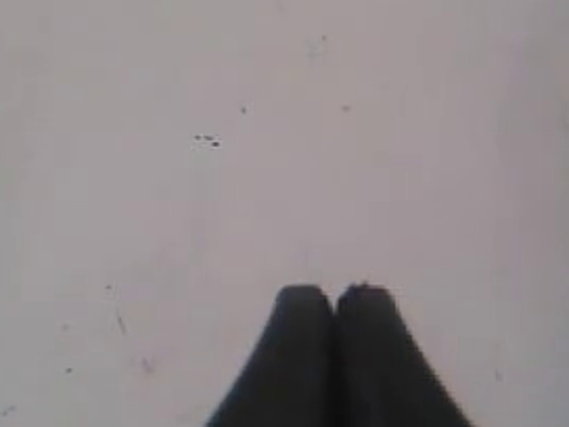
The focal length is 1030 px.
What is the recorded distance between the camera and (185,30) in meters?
0.305

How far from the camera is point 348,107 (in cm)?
28.1

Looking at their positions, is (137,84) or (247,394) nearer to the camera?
(247,394)

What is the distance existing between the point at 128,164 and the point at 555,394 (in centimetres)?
12.2

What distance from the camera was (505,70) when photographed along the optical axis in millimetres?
286

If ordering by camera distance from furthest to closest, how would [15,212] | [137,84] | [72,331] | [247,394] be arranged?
1. [137,84]
2. [15,212]
3. [72,331]
4. [247,394]

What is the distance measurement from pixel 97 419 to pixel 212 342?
1.15 inches

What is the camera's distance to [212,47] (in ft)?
0.984

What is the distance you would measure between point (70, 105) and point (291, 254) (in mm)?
82

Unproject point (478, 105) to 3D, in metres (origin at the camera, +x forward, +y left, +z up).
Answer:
(0.279, -0.053, 0.029)

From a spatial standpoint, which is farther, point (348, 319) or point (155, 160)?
point (155, 160)

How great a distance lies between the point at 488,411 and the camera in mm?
222

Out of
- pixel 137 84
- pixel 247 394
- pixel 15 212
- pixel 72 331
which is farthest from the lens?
pixel 137 84

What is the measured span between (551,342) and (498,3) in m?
0.117

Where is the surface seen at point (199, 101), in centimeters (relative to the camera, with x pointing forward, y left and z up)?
(28.6, 2.4, 3.1)

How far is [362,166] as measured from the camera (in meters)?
0.268

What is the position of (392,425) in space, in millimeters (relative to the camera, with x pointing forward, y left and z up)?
(88, -9, -17)

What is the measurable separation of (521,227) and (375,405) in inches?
6.67

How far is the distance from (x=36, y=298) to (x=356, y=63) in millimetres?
109

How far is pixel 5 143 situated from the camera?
28.1 centimetres

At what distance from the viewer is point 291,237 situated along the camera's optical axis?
0.255 m

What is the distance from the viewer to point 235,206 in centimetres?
26.2
